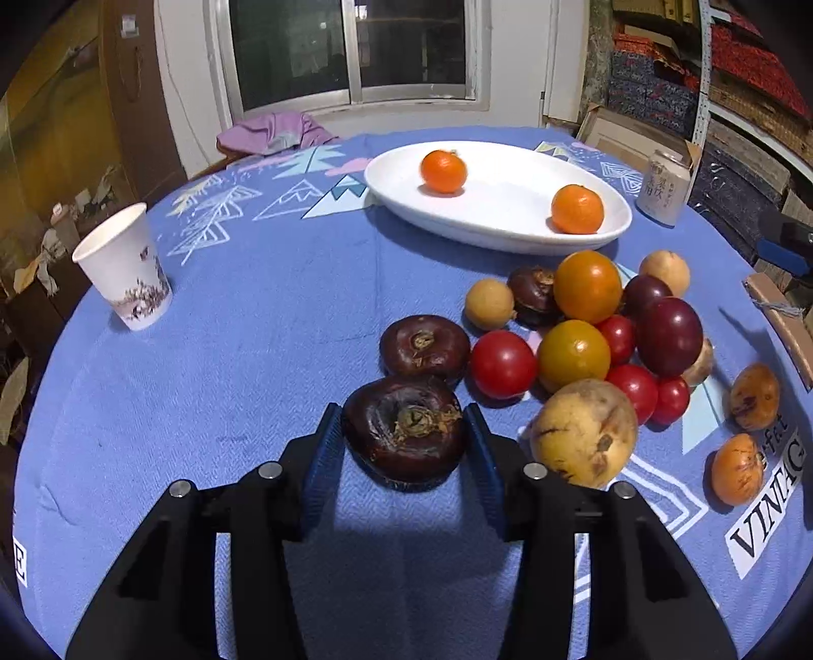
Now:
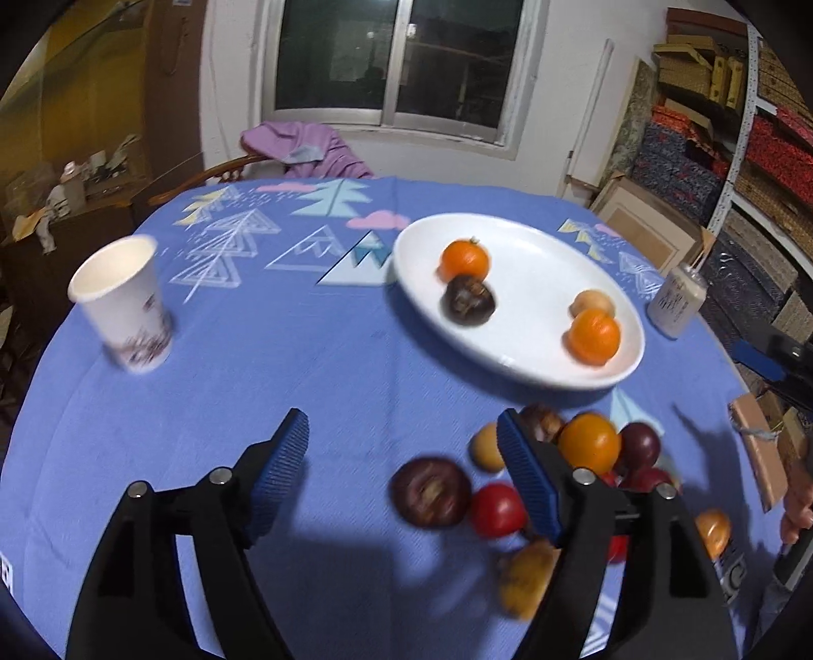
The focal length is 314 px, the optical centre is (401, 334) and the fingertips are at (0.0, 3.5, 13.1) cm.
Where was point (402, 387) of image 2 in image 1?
[389, 273]
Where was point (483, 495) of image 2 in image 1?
[483, 345]
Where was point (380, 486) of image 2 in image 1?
[373, 358]
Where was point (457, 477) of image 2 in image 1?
[448, 326]
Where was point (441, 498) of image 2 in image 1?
[434, 346]
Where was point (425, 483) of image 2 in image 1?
[414, 334]
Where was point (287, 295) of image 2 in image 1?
[274, 233]
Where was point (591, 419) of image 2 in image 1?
[583, 253]
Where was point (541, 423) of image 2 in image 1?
[534, 278]
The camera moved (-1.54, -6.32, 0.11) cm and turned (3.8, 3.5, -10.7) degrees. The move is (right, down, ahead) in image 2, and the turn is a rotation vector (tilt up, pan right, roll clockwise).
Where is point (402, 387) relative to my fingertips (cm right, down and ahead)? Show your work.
Same point in image 1: (389, 273)
Lens distortion: small
Without the rotation = (389, 273) rotated by (-3.8, -3.5, 10.7) degrees = (380, 291)
Disparity in y = 291 - 387 = -96 px
Pixels from centre = 291 - 334 = -43 px
Depth = (focal length * move down - pixels from centre * move ahead) / disparity = (314 * (-6.32) - (-43) * 0.11) / (-96) = (-1984.48 - (-4.73)) / (-96) = -1979.75 / (-96) = 20.6 cm
Right of the camera = (x - centre x) * depth / focal length = (402 - 401) * 20.6 / 314 = 0.1 cm
Down from the camera = (y - centre y) * depth / focal length = (387 - 334) * 20.6 / 314 = 3.5 cm
From the fingertips = (right, down, depth) - fingertips = (0.1, 3.5, 20.6) - (0.0, 3.5, 13.1) = (0.1, 0.0, 7.5) cm
Is that point where the fingertips would close? no
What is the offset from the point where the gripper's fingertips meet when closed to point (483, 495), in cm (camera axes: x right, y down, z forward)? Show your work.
Same point in image 1: (483, 345)
Lens distortion: too large to triangulate
Estimated depth: about 13.8 cm
Right of the camera: about 4.1 cm
Down from the camera: about 8.0 cm
From the fingertips = (right, down, depth) - fingertips = (4.1, 8.0, 13.8) - (0.0, 3.5, 13.1) = (4.1, 4.5, 0.7) cm
Is that point where the fingertips would close? no
